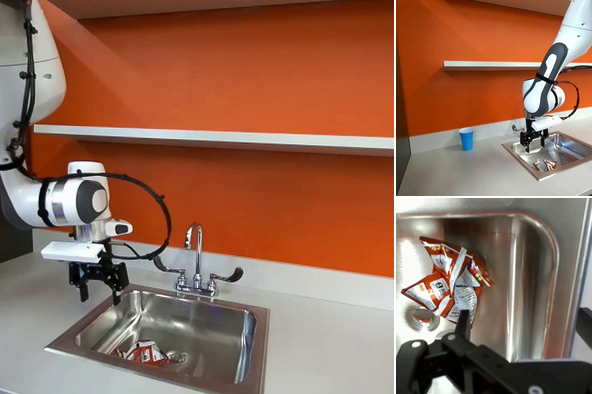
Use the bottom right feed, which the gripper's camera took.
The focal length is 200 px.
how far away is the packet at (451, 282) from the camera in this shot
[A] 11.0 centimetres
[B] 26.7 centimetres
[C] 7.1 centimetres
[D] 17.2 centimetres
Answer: [B] 26.7 centimetres
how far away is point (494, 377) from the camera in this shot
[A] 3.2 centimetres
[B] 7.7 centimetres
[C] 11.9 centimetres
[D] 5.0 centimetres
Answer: [B] 7.7 centimetres
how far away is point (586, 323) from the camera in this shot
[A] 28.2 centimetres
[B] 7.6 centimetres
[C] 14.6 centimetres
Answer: [C] 14.6 centimetres
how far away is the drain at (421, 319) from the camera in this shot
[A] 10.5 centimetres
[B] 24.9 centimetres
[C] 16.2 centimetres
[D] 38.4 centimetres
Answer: [D] 38.4 centimetres
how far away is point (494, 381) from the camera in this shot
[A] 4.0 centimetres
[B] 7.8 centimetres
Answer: [B] 7.8 centimetres
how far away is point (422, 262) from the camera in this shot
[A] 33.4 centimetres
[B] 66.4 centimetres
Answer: [A] 33.4 centimetres
